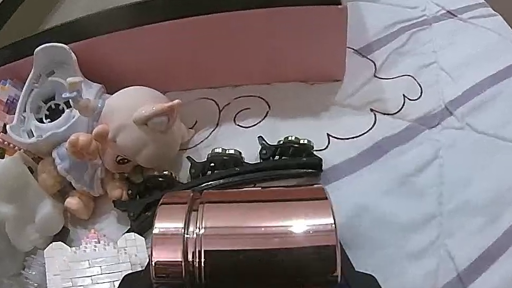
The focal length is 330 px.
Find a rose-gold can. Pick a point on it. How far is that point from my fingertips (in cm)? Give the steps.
Where the fingertips would meet: pixel (250, 253), depth ~ 12.9 cm
Rose-gold can: pixel (246, 255), depth ~ 8.8 cm
Ahead = object depth - fingertip depth = 8.8 - 12.9 = -4.1 cm
Right of the fingertips ~ -0.1 cm
Down from the fingertips ~ -1.1 cm
Straight-line distance = sqrt(ahead**2 + right**2 + down**2) = sqrt((-4.1)**2 + (-0.1)**2 + (-1.1)**2) = 4.2 cm
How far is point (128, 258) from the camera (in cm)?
11.3
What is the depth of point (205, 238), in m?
0.090
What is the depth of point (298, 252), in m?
0.088
